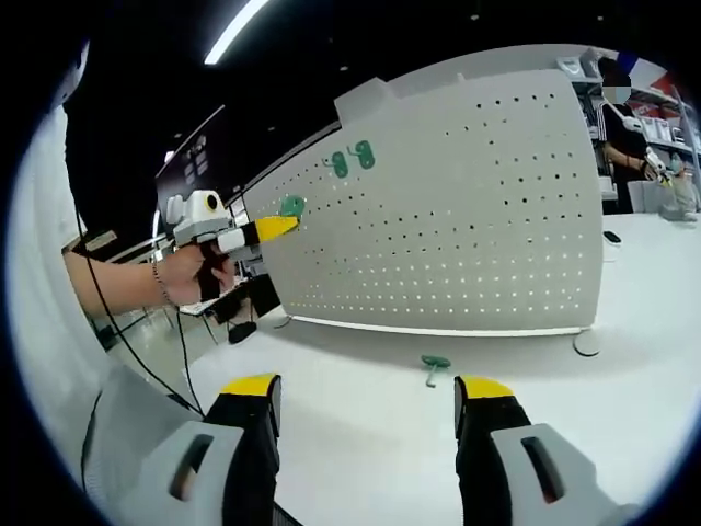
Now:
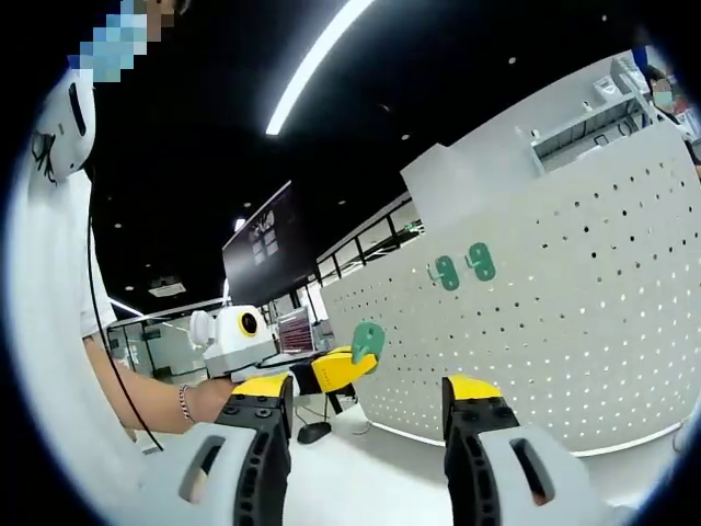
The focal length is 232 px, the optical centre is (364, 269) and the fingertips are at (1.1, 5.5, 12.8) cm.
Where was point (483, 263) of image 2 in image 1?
[366, 156]
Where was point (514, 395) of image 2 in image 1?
[413, 278]
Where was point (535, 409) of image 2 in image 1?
[434, 292]
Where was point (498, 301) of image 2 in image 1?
[378, 184]
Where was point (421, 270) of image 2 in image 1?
[320, 164]
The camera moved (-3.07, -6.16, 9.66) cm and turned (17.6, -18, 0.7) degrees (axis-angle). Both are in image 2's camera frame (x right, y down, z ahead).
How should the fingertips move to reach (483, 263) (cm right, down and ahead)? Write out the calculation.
Match in image 1: (366, 156)
Lens distortion: too large to triangulate
Depth ≈ 24.3 cm
Right of the camera ≈ 13.8 cm
Down from the camera ≈ -0.7 cm
Offset = (right, down, depth) - fingertips = (13.8, -0.7, 24.3) - (1.1, 5.5, 12.8) = (12.7, -6.2, 11.5) cm
Between the fingers? no
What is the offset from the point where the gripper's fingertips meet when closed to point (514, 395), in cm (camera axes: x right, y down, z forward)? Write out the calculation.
Match in image 1: (413, 278)
Lens distortion: too large to triangulate
Depth ≈ 22.2 cm
Right of the camera ≈ 19.5 cm
Down from the camera ≈ 16.3 cm
Offset = (right, down, depth) - fingertips = (19.5, 16.3, 22.2) - (1.1, 5.5, 12.8) = (18.4, 10.8, 9.4) cm
Between the fingers? no
